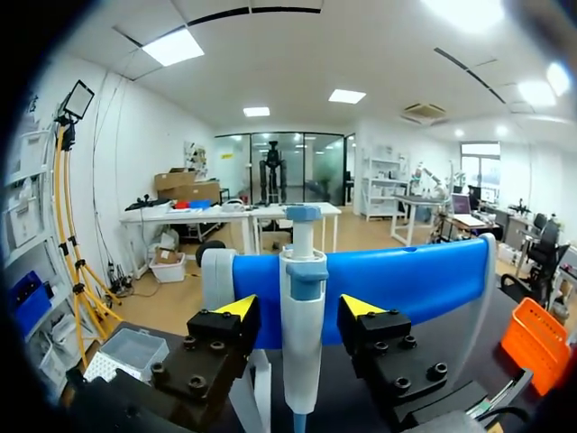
Checking: how far is the point at (362, 295) from my camera right now (mm)? No need to be exact. Write numbers in words. One hundred twenty-three millimetres
Checking: how far is the point at (343, 99) from my camera right now (mm)? No need to be exact. Write numbers in words. Three thousand sixty-three millimetres
Checking: how far is the point at (407, 251) from my camera right now (mm)? No need to be exact. Write numbers in words. One hundred thirty-two millimetres
Checking: how far is the blue stand at pixel (407, 285) from my camera right now (mm)? No need to be exact. Write numbers in words. One hundred twenty-six millimetres
